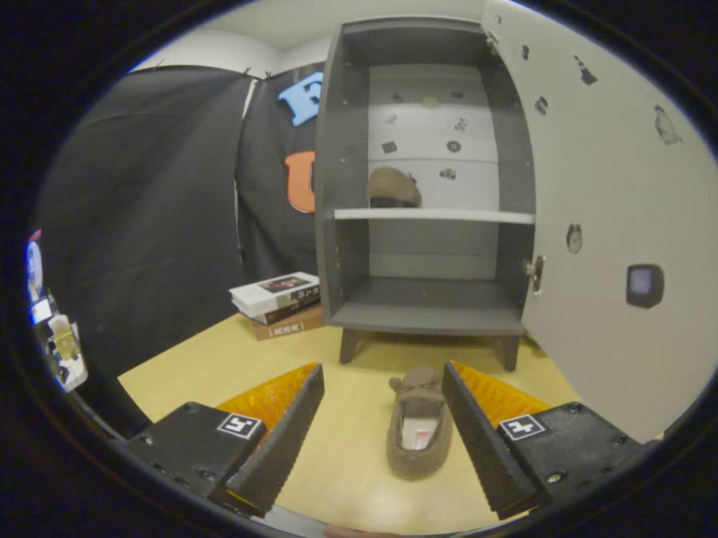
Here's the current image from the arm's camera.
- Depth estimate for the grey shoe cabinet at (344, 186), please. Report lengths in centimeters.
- about 45.4cm
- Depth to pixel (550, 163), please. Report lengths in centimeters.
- about 23.0cm
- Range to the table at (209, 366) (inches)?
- about 17.1in
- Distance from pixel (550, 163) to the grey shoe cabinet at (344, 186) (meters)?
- about 0.377m
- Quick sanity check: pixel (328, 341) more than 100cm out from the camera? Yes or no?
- no
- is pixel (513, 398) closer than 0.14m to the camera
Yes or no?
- yes
